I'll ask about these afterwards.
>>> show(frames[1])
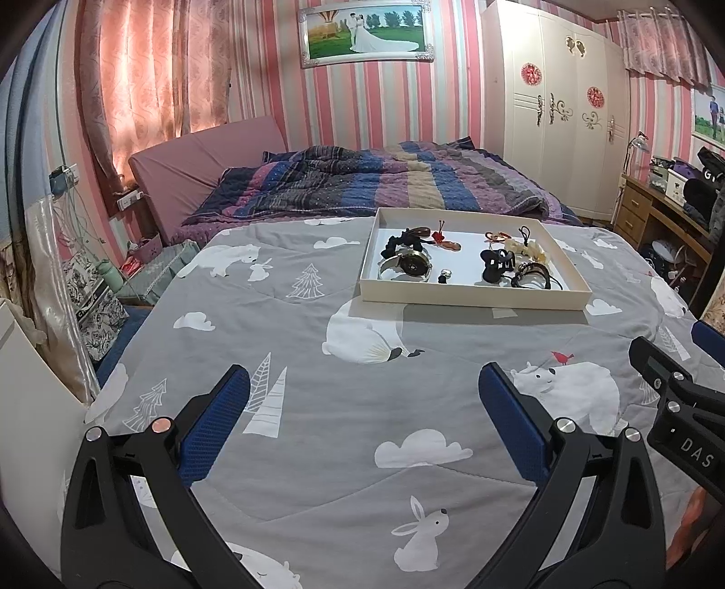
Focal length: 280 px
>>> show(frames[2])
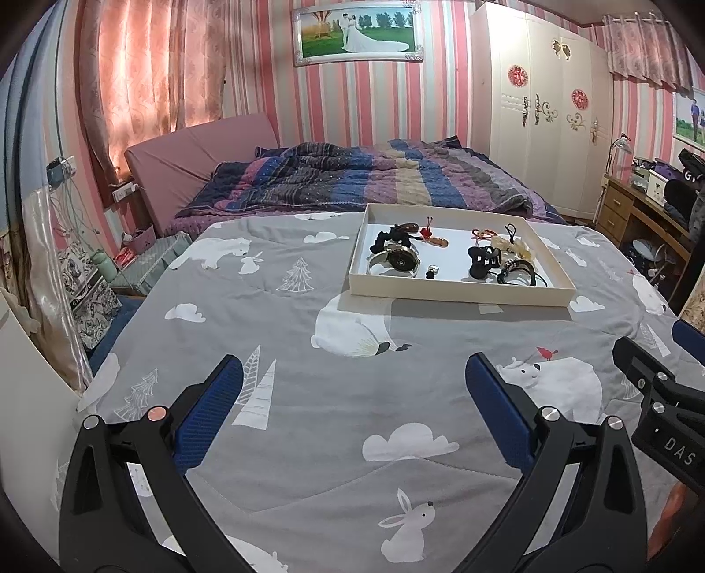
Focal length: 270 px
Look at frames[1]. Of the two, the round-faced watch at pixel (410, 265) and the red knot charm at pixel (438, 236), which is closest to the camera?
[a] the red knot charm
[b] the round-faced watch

[b] the round-faced watch

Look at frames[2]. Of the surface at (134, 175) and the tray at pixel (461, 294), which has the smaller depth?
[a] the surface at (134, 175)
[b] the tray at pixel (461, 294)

[b] the tray at pixel (461, 294)

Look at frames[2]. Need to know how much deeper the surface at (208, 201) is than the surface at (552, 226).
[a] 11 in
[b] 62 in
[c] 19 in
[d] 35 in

[d] 35 in

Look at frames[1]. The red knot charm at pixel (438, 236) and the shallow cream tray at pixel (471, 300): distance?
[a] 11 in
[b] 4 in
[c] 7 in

[c] 7 in

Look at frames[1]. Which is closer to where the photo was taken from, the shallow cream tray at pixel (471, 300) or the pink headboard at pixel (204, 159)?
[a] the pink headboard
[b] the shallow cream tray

[b] the shallow cream tray

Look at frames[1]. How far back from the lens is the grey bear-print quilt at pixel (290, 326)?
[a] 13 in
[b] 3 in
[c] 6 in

[a] 13 in

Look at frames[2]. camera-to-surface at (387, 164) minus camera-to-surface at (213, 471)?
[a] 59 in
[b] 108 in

[a] 59 in

